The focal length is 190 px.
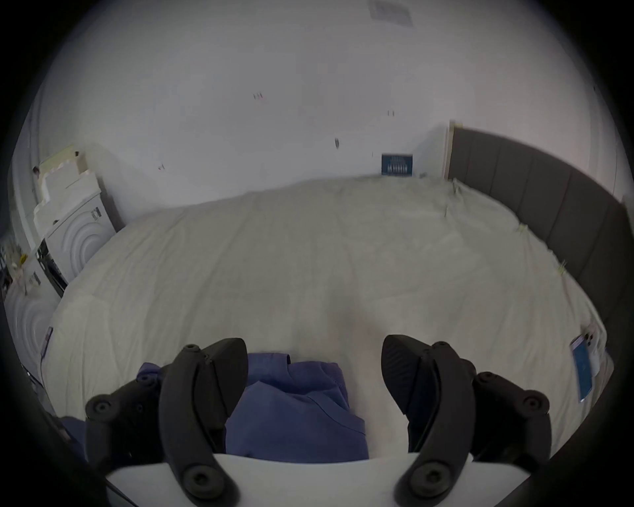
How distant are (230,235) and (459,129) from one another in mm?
1061

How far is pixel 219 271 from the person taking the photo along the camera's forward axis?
1.238 feet

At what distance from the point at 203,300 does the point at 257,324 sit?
0.442ft

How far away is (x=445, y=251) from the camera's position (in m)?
0.35

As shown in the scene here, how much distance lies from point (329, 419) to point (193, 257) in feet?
1.55

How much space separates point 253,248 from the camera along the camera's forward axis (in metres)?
0.44

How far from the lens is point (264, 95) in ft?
2.04

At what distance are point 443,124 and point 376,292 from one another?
3.339ft

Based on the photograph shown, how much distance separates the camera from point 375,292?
297 mm

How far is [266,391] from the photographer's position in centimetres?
17.5

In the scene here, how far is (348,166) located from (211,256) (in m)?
0.74

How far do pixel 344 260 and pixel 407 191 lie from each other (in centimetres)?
46.0

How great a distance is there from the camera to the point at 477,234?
376 millimetres

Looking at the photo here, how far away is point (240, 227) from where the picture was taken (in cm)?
53.3

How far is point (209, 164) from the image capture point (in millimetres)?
795

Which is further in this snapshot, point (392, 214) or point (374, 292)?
point (392, 214)

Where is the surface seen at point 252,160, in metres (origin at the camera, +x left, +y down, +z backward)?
(0.316, -0.453, -0.810)

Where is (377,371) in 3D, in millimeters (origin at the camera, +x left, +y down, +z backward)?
(-77, 149, -200)

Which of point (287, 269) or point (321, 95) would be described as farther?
point (321, 95)

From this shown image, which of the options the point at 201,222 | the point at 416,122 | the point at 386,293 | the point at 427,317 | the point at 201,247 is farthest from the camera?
the point at 416,122

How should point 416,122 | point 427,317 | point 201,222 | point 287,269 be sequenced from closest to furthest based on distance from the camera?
point 427,317, point 287,269, point 201,222, point 416,122

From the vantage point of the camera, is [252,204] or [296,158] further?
[296,158]

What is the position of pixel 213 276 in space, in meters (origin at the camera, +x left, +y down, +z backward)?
(0.224, 0.049, -0.366)
